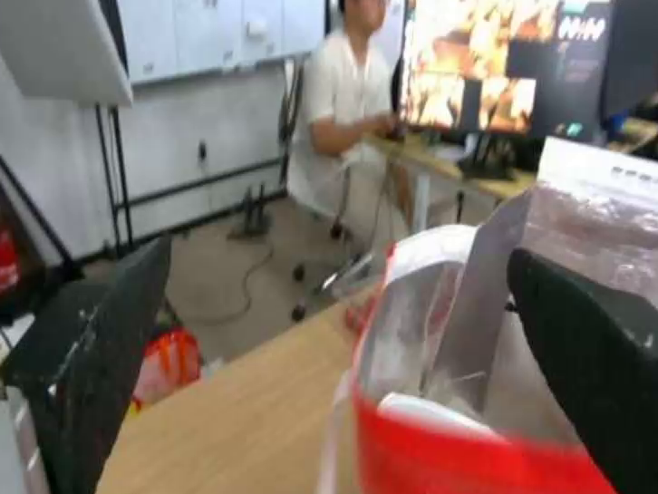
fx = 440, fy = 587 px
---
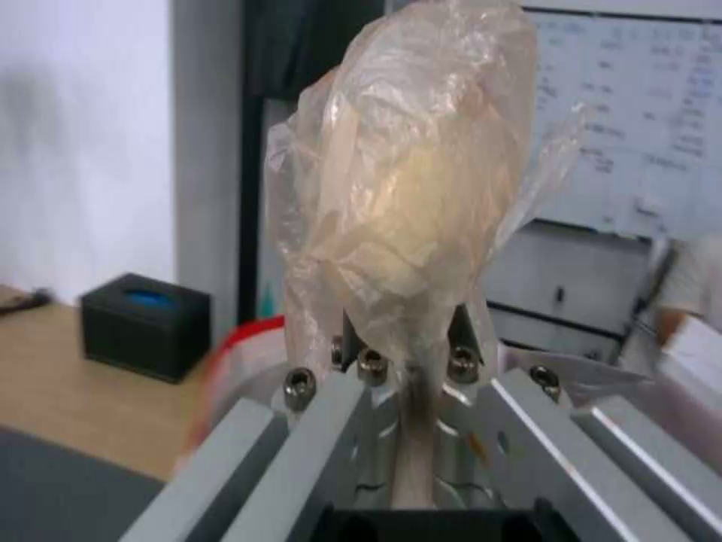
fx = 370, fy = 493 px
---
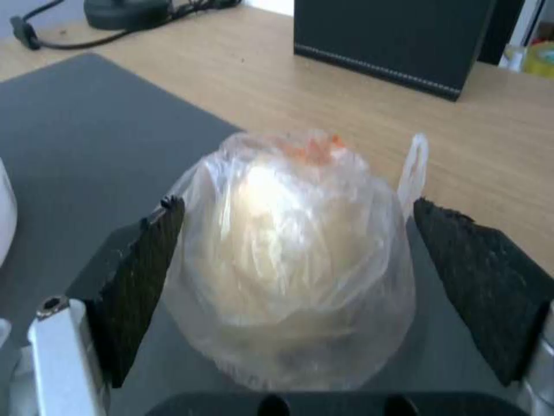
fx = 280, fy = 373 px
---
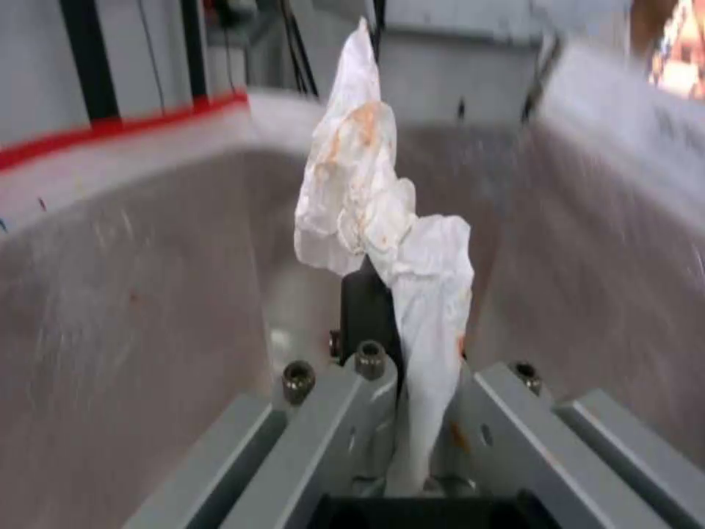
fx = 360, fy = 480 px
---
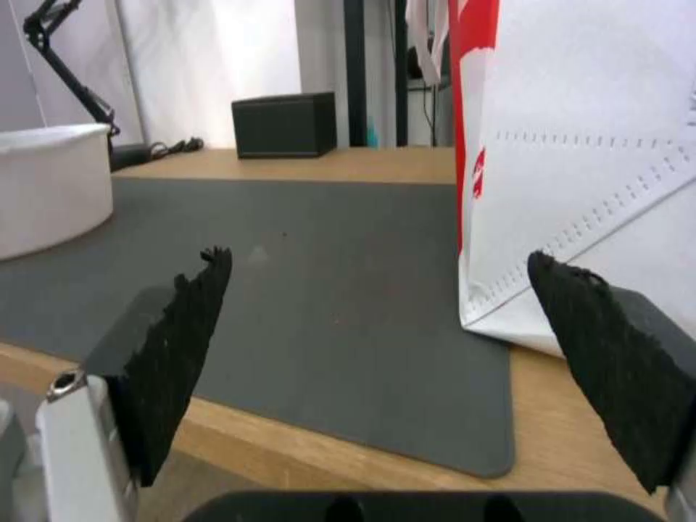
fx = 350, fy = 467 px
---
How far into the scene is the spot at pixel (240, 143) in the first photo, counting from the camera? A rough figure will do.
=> 3.3m
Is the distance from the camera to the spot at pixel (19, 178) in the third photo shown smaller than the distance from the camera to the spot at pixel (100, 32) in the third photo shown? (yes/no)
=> yes
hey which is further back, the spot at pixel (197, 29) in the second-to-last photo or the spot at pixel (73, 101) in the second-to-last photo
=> the spot at pixel (197, 29) in the second-to-last photo
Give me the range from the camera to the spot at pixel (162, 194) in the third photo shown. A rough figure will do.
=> 0.2m
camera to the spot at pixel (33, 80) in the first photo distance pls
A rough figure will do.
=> 1.5m
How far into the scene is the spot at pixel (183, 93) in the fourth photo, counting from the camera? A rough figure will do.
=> 1.1m
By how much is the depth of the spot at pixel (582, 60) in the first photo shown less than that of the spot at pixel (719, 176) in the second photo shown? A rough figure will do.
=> 0.9m
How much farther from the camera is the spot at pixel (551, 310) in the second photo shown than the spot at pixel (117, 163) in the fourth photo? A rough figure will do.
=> 2.6m
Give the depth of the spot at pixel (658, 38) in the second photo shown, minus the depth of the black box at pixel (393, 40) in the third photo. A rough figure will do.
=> 1.9m
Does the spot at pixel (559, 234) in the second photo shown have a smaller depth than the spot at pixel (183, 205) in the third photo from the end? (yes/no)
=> no
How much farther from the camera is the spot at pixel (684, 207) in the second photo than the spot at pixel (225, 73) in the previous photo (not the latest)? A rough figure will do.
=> 0.8m
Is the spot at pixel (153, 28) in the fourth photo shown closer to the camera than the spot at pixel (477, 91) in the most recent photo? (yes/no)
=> no
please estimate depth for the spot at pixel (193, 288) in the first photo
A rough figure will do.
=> 2.5m
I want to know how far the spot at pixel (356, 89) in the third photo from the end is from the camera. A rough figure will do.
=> 0.3m
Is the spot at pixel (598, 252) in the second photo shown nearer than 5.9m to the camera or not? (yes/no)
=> yes
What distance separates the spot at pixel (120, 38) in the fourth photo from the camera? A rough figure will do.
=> 0.8m
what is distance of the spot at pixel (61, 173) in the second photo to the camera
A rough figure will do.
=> 0.8m
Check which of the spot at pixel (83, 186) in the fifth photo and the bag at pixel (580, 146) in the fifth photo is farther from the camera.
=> the spot at pixel (83, 186) in the fifth photo
